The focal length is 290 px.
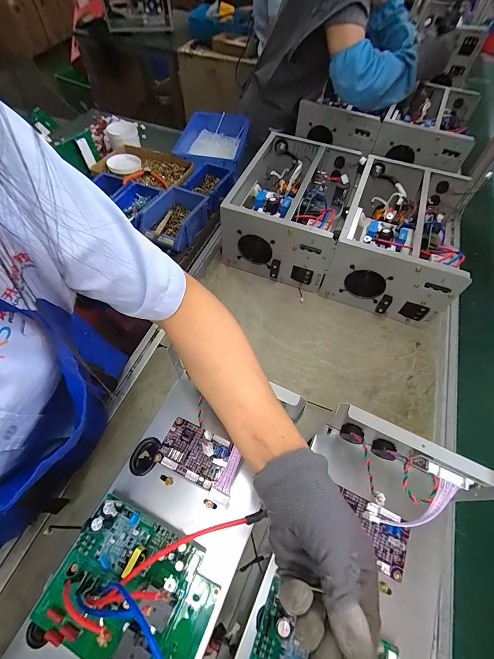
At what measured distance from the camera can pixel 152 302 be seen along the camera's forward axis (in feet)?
0.920

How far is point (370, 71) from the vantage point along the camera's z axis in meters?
0.759

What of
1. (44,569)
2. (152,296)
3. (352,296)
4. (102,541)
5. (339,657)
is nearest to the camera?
(339,657)

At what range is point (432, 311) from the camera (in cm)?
65.9

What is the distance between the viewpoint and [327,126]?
941mm

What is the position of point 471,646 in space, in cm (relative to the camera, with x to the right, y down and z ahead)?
(33.1, 46.8, 43.4)

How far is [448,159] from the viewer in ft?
2.894

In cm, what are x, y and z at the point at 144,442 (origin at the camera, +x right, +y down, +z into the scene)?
(-13.8, 15.3, 39.5)

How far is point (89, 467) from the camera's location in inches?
21.10

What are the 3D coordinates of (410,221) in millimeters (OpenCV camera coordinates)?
(389, -256, 701)

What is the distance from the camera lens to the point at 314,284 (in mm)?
734

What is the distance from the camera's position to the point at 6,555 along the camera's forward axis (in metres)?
0.467

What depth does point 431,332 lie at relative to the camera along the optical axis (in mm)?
704

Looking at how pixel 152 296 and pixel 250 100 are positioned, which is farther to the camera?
pixel 250 100

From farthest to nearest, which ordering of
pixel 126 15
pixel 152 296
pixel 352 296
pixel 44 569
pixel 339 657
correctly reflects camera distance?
1. pixel 126 15
2. pixel 352 296
3. pixel 44 569
4. pixel 152 296
5. pixel 339 657

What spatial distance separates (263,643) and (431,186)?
95.5 centimetres

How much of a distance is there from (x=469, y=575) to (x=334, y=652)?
1.537 ft

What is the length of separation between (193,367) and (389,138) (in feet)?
3.276

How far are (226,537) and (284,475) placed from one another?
18.0 cm

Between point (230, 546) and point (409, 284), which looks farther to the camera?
point (409, 284)

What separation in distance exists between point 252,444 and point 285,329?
0.458 meters

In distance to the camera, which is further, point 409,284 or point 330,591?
point 409,284

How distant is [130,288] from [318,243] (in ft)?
1.543
